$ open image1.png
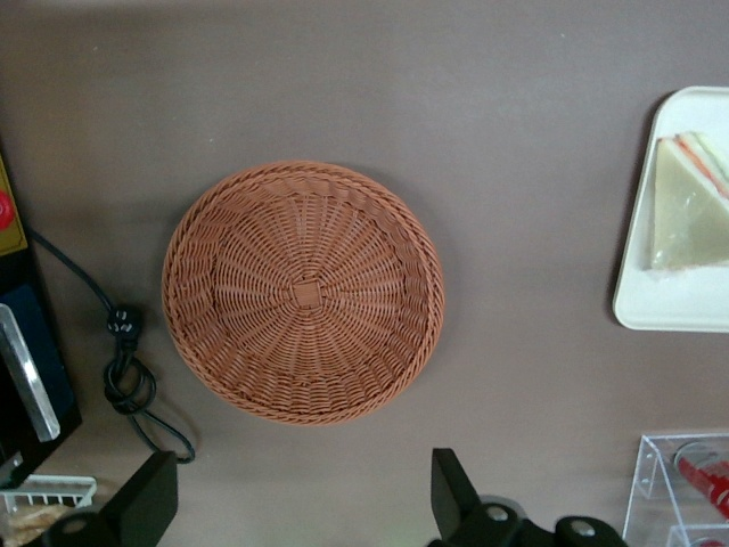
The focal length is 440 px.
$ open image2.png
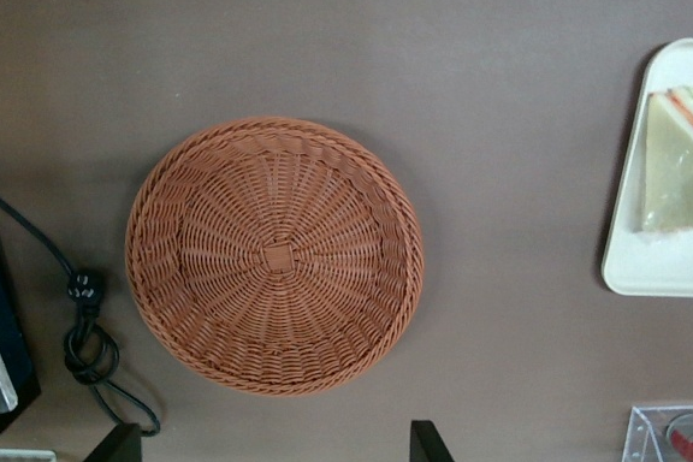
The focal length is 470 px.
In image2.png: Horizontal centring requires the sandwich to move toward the left.
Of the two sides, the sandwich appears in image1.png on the right.
